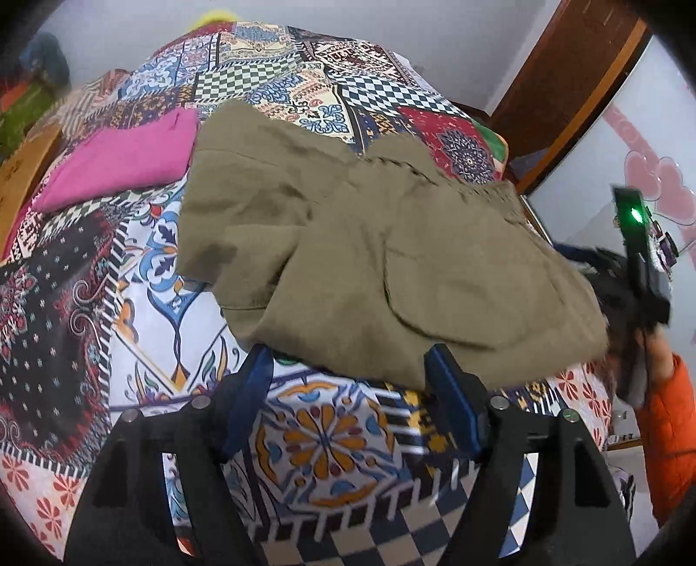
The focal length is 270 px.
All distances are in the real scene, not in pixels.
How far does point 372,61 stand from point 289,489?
630mm

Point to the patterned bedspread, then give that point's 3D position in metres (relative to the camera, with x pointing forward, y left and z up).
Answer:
[331, 440], at (0.096, 0.007, -0.066)

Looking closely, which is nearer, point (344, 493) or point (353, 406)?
point (344, 493)

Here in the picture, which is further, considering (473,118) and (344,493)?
(473,118)

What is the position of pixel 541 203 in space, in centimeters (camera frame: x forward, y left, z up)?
(108.6, -99.9, 40.1)

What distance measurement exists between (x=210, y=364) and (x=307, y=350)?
0.055 metres

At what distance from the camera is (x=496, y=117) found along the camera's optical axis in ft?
5.536

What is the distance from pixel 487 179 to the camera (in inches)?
13.33

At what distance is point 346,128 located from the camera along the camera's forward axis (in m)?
0.251

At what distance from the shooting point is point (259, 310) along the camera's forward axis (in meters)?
0.123

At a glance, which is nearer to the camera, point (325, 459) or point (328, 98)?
point (325, 459)

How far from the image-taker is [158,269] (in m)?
0.148

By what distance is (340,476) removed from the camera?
0.284ft

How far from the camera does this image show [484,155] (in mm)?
349

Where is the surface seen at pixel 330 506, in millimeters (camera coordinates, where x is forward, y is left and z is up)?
(78, 7, -90)

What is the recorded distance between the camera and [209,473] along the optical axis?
0.045 meters

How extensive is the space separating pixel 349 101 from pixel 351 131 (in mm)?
74

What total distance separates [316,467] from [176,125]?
391 mm
